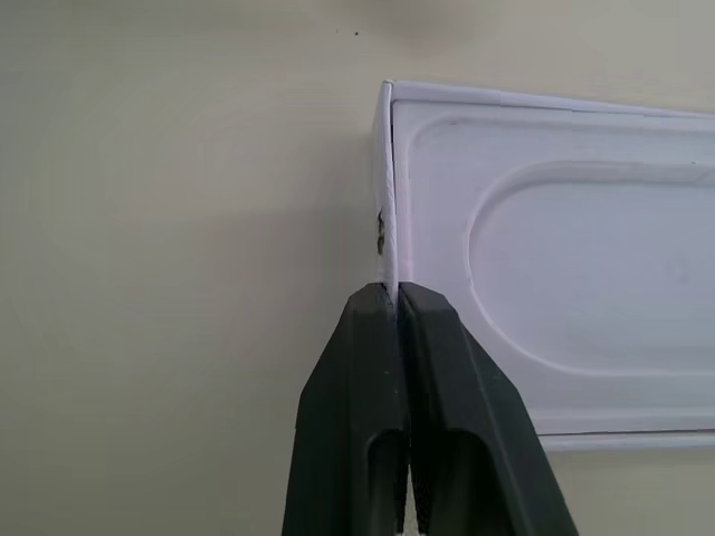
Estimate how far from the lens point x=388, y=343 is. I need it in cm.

Close to 7.0 cm.

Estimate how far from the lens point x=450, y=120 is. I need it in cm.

Close to 11.6 cm.

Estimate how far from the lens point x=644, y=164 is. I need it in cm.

Close to 12.4 cm.

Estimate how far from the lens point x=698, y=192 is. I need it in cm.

Close to 12.9 cm.

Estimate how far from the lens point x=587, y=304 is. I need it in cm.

Close to 11.2 cm.

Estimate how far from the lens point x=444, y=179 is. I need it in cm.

Close to 11.2 cm.

